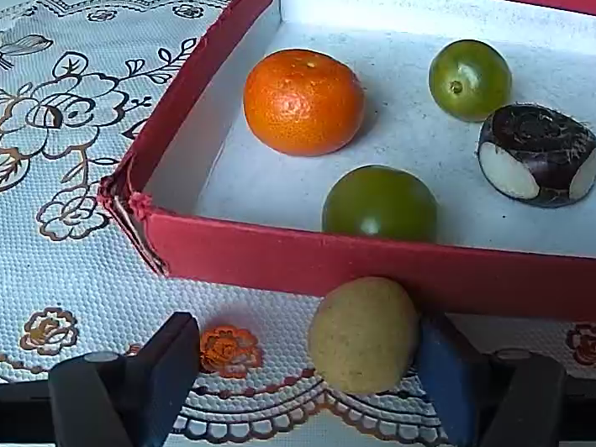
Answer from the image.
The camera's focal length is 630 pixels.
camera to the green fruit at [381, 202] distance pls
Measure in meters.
0.170
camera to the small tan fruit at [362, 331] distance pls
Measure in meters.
0.137
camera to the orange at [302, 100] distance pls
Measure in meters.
0.213
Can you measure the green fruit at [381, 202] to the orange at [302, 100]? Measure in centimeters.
5.9
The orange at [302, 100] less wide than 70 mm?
Yep.
